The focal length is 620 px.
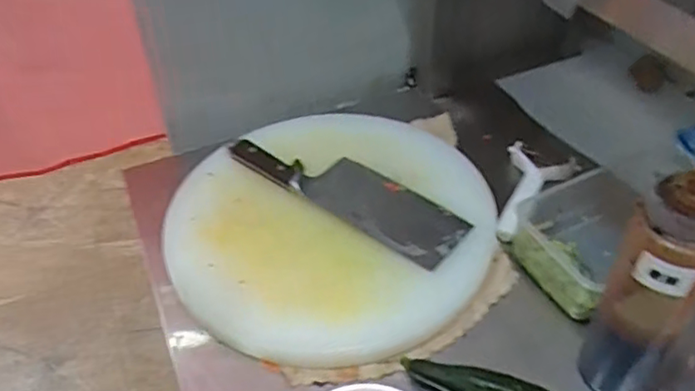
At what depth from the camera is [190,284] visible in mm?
652

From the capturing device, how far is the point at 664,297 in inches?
18.34

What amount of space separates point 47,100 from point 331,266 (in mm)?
606

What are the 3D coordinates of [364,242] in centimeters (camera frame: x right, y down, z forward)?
(1.9, 5.2, 68.4)

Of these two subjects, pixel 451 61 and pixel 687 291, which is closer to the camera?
pixel 687 291

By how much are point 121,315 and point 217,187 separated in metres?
0.97

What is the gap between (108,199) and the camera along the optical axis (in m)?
1.91

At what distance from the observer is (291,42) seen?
97.4 centimetres

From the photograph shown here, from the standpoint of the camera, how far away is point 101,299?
1.65 metres

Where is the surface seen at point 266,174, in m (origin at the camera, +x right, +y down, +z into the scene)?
(-0.099, -0.026, 0.762)

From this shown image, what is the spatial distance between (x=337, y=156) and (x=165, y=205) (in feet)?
0.73

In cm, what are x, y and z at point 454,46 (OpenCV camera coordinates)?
(15.3, -21.3, 88.8)

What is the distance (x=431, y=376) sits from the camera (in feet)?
1.86

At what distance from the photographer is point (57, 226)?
1.91m

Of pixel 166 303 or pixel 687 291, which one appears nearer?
pixel 687 291

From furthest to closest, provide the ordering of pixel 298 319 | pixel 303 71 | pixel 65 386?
pixel 65 386 > pixel 303 71 > pixel 298 319

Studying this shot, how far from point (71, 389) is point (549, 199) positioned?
1.34 m

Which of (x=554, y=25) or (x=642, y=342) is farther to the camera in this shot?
(x=554, y=25)

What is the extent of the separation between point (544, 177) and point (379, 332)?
1.012 ft

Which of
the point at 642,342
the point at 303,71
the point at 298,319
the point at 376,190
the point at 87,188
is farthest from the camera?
the point at 87,188

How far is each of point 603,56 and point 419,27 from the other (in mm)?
329

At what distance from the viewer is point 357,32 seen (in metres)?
1.05

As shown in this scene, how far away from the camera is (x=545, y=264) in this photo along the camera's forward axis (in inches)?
25.47
